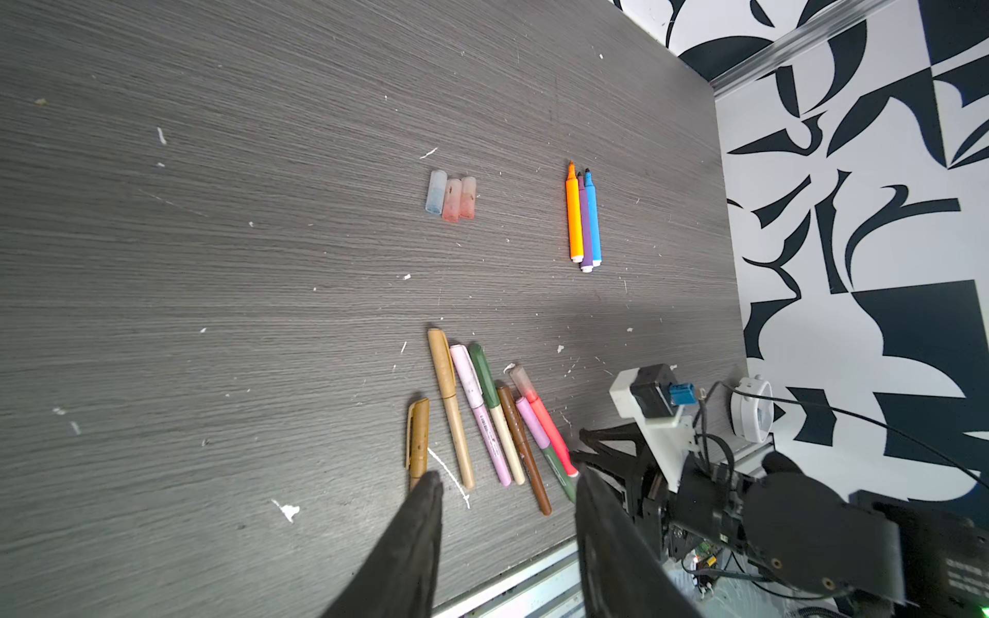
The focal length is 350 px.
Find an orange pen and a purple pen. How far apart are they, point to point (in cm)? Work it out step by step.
Orange pen: pixel (572, 176), depth ~ 43.8 cm
Purple pen: pixel (458, 353), depth ~ 31.4 cm
Difference across the image ~ 22.7 cm
Depth difference = 43.8 - 31.4 = 12.4 cm
Total distance = sqrt(difference across the image**2 + depth difference**2) = sqrt(22.7**2 + 12.4**2) = 25.9 cm
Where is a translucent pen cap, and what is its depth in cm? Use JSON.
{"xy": [519, 378], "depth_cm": 35.5}
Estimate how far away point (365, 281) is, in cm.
28.6
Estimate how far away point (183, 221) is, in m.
0.225
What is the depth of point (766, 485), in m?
0.227
